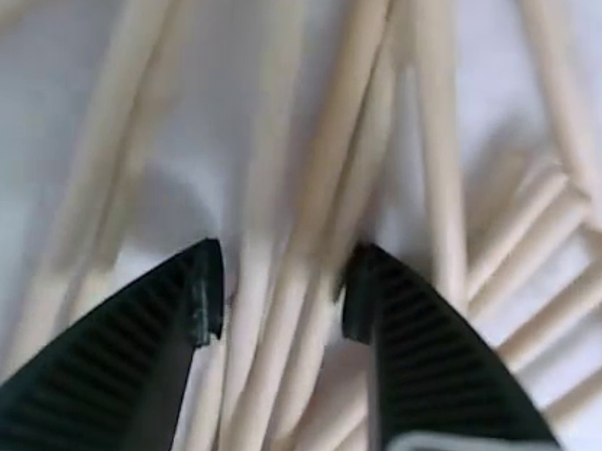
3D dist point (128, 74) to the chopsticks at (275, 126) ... 1 in
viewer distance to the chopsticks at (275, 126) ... 4 in
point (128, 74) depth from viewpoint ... 4 in
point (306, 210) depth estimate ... 5 in
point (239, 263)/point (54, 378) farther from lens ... Point (239, 263)
